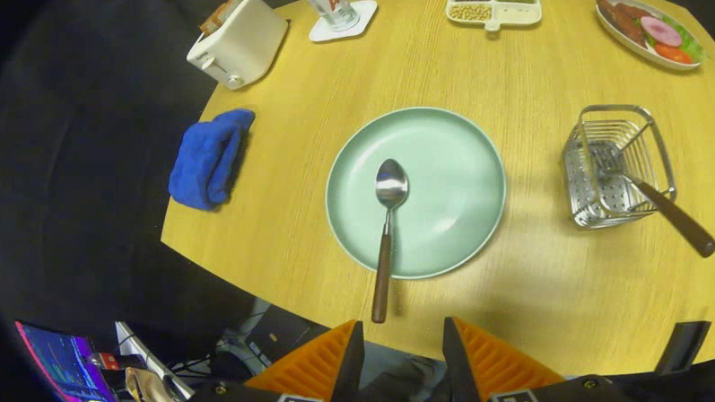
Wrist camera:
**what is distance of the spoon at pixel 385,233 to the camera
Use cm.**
29.9

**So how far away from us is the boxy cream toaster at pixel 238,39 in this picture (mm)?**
447

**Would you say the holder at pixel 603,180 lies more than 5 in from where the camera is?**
yep

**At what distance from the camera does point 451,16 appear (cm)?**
35.9

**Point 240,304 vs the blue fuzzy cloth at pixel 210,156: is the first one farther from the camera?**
yep

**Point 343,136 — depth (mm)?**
400

